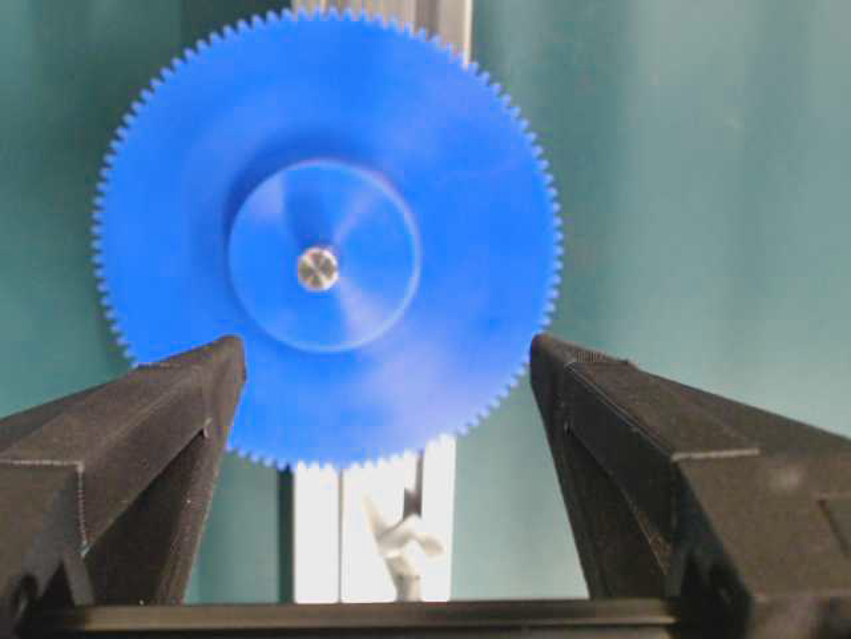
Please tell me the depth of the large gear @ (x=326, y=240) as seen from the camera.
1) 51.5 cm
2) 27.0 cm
2)
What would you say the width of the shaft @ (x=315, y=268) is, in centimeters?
1.2 cm.
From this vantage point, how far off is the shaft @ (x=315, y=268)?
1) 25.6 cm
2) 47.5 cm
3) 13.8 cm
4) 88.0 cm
1)
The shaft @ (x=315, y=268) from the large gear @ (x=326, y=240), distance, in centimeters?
1.7 cm.
